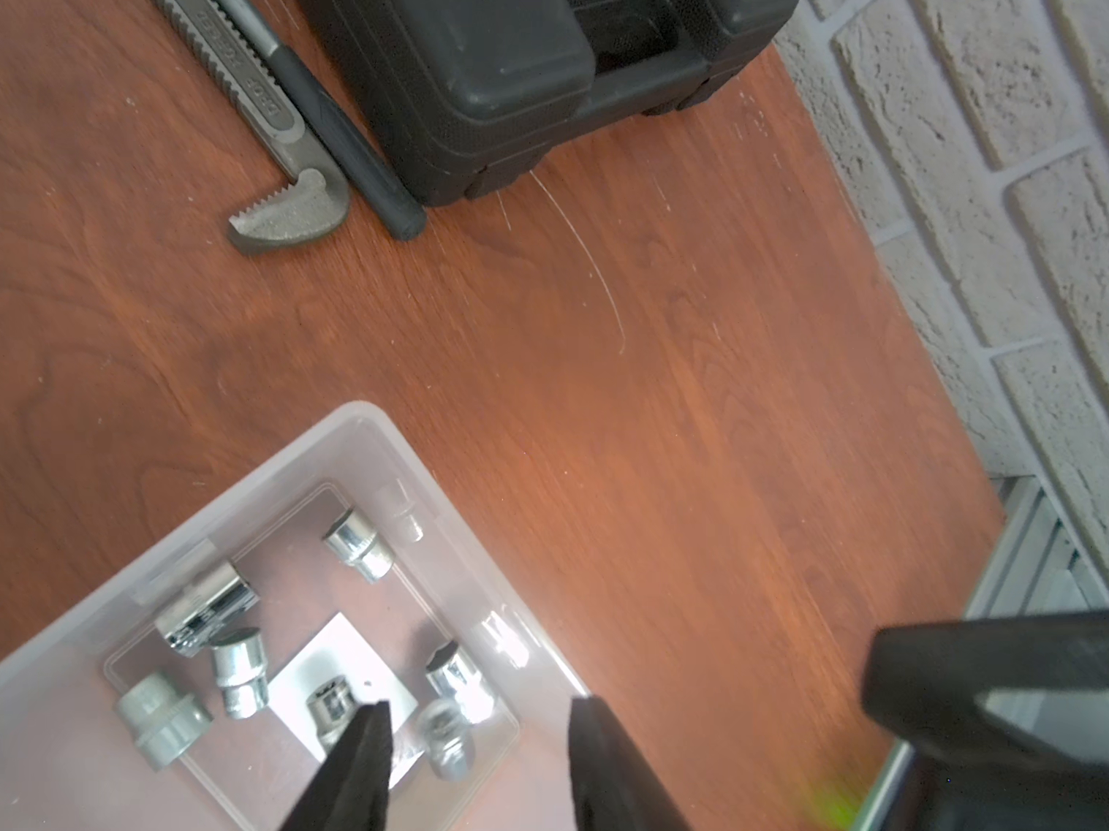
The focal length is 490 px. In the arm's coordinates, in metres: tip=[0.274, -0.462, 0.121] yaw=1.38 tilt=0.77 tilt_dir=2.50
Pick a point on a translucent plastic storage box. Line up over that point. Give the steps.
Translucent plastic storage box: pixel (39, 721)
Where the gripper would land: (381, 633)
Offset right in the picture ≈ -0.102 m
Offset up in the picture ≈ -0.018 m
Picture right, in the arm's axes = (cos(yaw), sin(yaw)) = (cos(1.38), sin(1.38)) = (0.190, 0.982)
Picture up, in the arm's axes = (-sin(yaw), cos(yaw)) = (-0.982, 0.190)
Move = offset right * picture right + offset up * picture up = -0.102 * (0.190, 0.982) + (-0.018) * (-0.982, 0.190) = (-0.002, -0.104) m
Goal = tip + move = (0.274, -0.462) + (-0.002, -0.104) = (0.272, -0.566) m
Length of the move = sqrt((-0.002)^2 + (-0.104)^2) = 0.104 m
Lined up before moving (within 0.02 m)? 0.104 >= 0.02, so no
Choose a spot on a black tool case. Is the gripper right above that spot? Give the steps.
Black tool case: pixel (483, 72)
Where the gripper would land: (381, 633)
Offset right in the picture ≈ 0.014 m
Offset up in the picture ≈ 0.178 m
Picture right, in the arm's axes = (cos(yaw), sin(yaw)) = (cos(1.38), sin(1.38)) = (0.190, 0.982)
Picture up, in the arm's axes = (-sin(yaw), cos(yaw)) = (-0.982, 0.190)
Move = offset right * picture right + offset up * picture up = 0.014 * (0.190, 0.982) + 0.178 * (-0.982, 0.190) = (-0.172, 0.048) m
Goal = tip + move = (0.274, -0.462) + (-0.172, 0.048) = (0.102, -0.414) m
Length of the move = sqrt((-0.172)^2 + 0.048^2) = 0.179 m
Lined up (within 0.02 m)? 0.179 >= 0.02, so no
